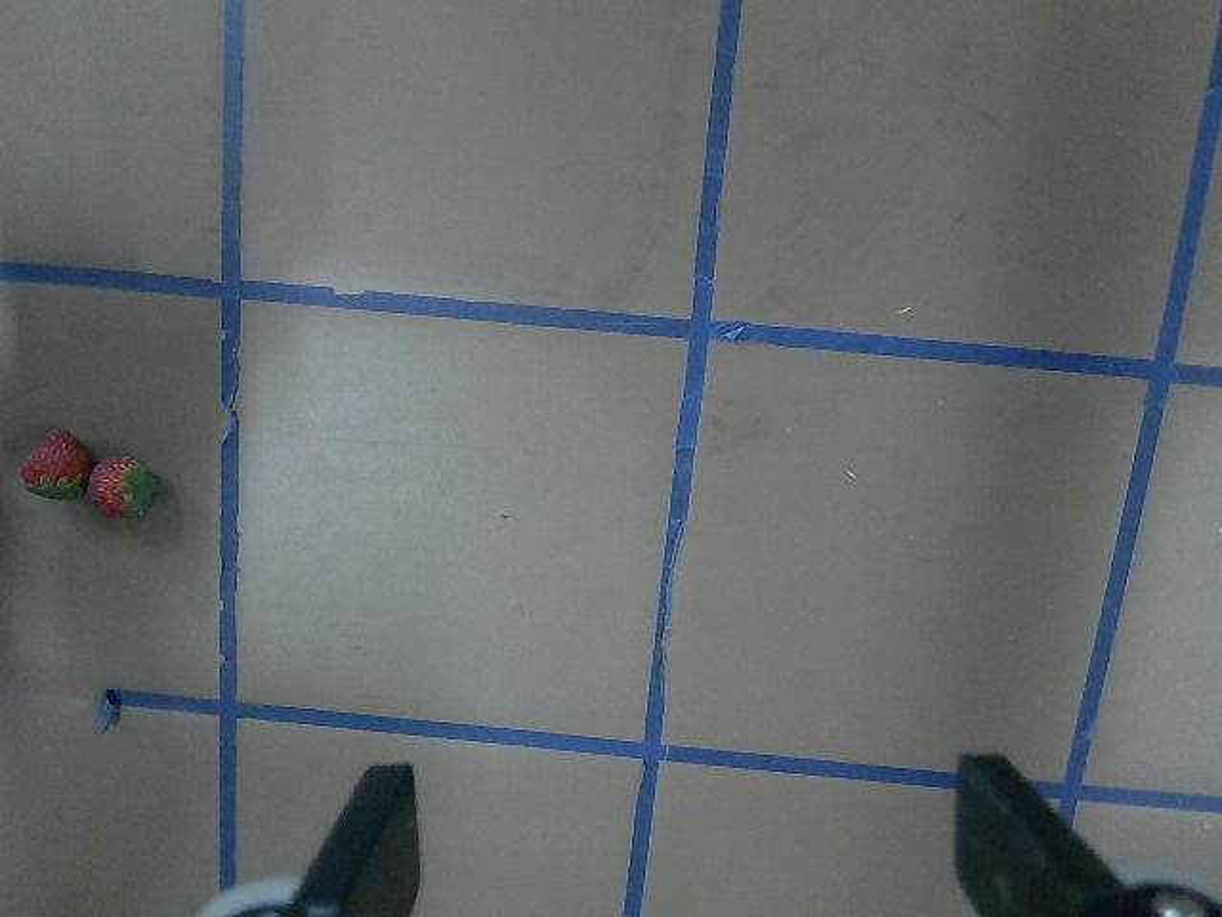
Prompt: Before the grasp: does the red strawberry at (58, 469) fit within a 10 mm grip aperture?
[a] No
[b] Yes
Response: [a] No

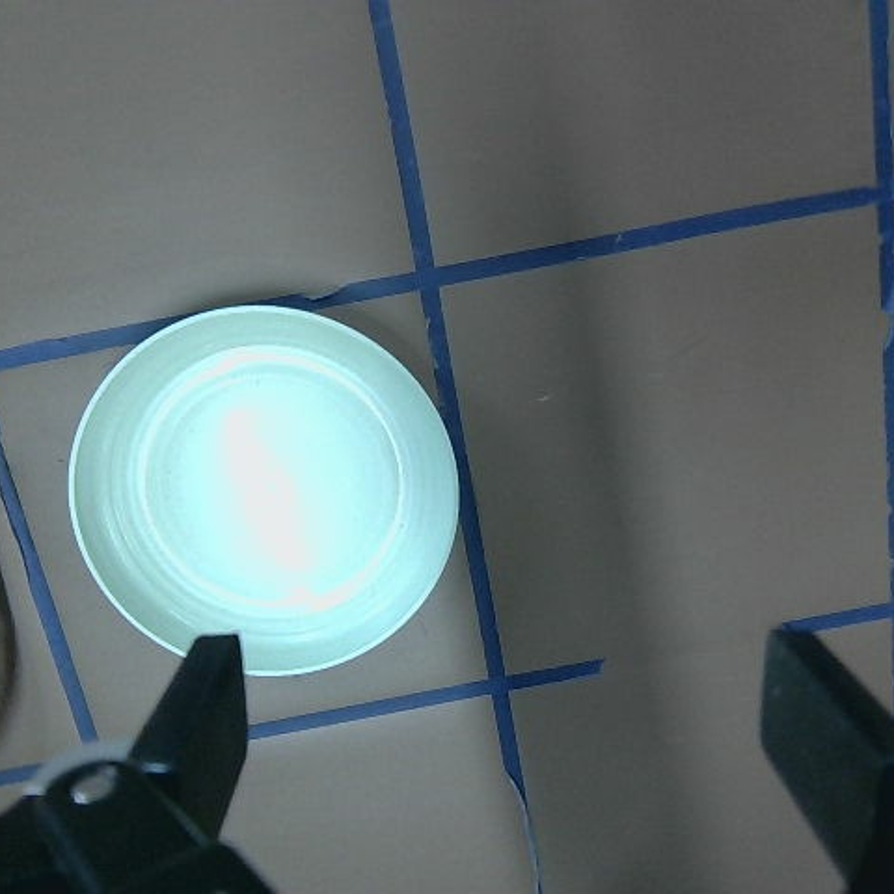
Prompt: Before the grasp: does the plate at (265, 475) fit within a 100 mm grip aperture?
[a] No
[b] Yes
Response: [a] No

